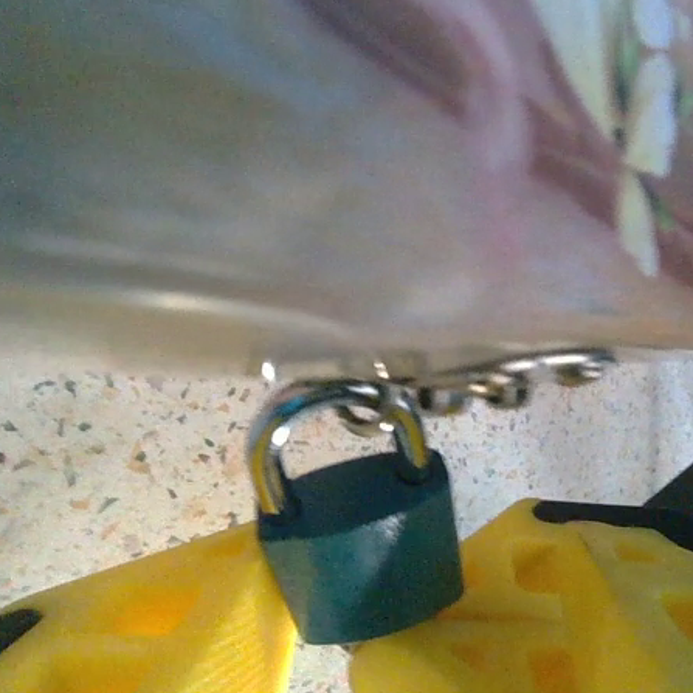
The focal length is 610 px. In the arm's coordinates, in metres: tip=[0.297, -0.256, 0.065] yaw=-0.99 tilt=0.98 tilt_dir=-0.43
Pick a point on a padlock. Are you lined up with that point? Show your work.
Padlock: pixel (365, 555)
Where the gripper would land, going straight down: (234, 490)
Gap right in the image ≈ -0.020 m (measured parallel to the ground, though from here the point appears right of the landing spot)
Gap up in the image ≈ 0.006 m (measured parallel to the ground, though from here the point appears below the landing spot)
Image right, in the arm's axes = (cos(yaw), sin(yaw)) = (cos(-0.99), sin(-0.99)) = (0.549, -0.836)
Image up, in the arm's axes = (-sin(yaw), cos(yaw)) = (0.836, 0.549)
Move = gap right · image right + gap up · image up = -0.020 · (0.549, -0.836) + 0.006 · (0.836, 0.549) = (-0.006, 0.020) m
Target = tip + move = (0.297, -0.256) + (-0.006, 0.020) = (0.291, -0.236) m
Length of the move = √((-0.006)² + 0.020²) = 0.021 m
Lined up (within 0.02 m)? 0.021 ≥ 0.02, so no
